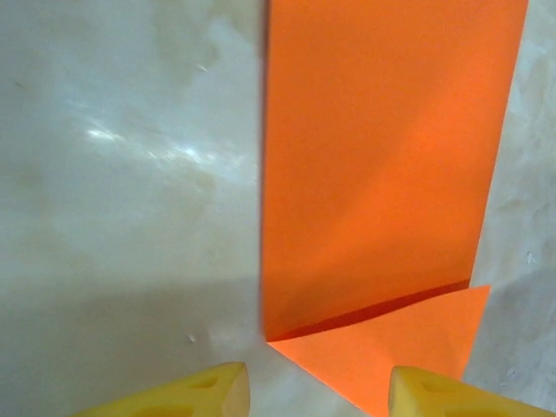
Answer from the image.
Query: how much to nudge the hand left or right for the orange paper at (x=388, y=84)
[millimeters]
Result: Right by 19 mm
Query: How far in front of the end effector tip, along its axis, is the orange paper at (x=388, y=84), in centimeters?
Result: About 4.9 cm
